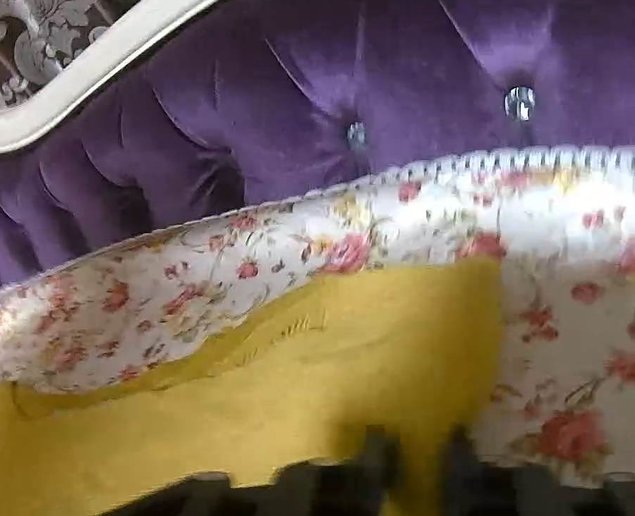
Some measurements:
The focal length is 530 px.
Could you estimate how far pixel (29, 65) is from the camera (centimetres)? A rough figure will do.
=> Depth: 48 centimetres.
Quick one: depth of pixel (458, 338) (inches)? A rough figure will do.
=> It's about 7 inches away.
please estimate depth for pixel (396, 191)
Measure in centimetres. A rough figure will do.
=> Maybe 27 centimetres.
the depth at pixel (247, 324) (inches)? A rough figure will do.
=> Around 10 inches.
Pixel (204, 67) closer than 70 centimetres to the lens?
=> Yes
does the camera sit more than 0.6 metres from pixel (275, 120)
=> No
